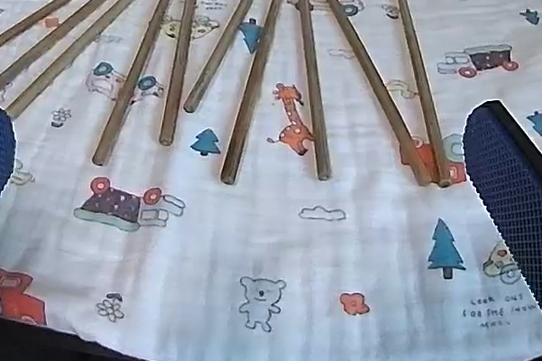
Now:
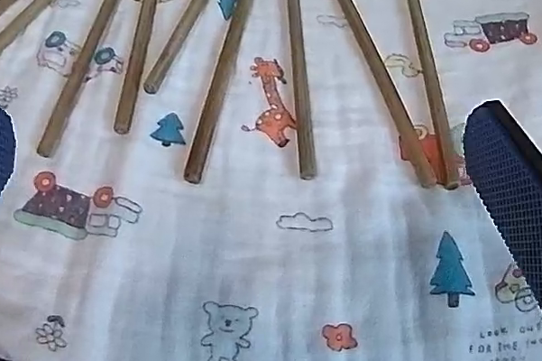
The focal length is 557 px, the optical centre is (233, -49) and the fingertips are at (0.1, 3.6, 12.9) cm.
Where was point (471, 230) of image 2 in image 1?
[461, 218]
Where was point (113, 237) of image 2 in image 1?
[162, 228]
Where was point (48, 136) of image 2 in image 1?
[101, 148]
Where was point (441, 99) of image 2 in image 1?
[434, 115]
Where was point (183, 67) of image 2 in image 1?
[216, 91]
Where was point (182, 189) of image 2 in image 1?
[219, 189]
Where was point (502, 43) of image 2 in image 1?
[487, 70]
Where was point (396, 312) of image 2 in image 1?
[400, 283]
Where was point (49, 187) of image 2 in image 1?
[103, 189]
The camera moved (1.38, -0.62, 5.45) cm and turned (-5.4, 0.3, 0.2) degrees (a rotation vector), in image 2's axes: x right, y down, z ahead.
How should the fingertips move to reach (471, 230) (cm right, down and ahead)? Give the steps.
Match in image 1: (461, 218)
Lens distortion: large, but it mostly cancels out here
Without the rotation = (461, 218) rotated by (5.4, -0.3, -0.2) degrees = (450, 155)
Parallax in y = 155 − 230 = -75 px
Pixels from centre = 155 − (-49) = 204 px
Depth = (focal length × move down − pixels from centre × move ahead) / parallax = (557 × (-0.62) − 204 × 5.45) / (-75) = (-345.34 − 1111.8) / (-75) = -1457.14 / (-75) = 19.4 cm
Right of the camera ≈ 9.8 cm
Down from the camera ≈ 11.5 cm
From the fingertips = (right, down, depth) − fingertips = (9.8, 11.5, 19.4) − (0.1, 3.6, 12.9) = (9.7, 7.9, 6.5) cm
Would closing now pinch that exact spot? no
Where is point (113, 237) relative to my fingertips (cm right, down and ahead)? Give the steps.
Match in image 1: (162, 228)
Lens distortion: large, but it mostly cancels out here
Without the rotation = (162, 228) rotated by (5.4, -0.3, -0.2) degrees = (163, 166)
Parallax in y = 166 − 237 = -71 px
Pixels from centre = 166 − (-49) = 215 px
Depth = (focal length × move down − pixels from centre × move ahead) / parallax = (557 × (-0.62) − 215 × 5.45) / (-71) = (-345.34 − 1171.75) / (-71) = -1517.09 / (-71) = 21.4 cm
Right of the camera ≈ -5.2 cm
Down from the camera ≈ 12.4 cm
From the fingertips = (right, down, depth) − fingertips = (-5.2, 12.4, 21.4) − (0.1, 3.6, 12.9) = (-5.3, 8.8, 8.5) cm
Would closing now pinch that exact spot? no
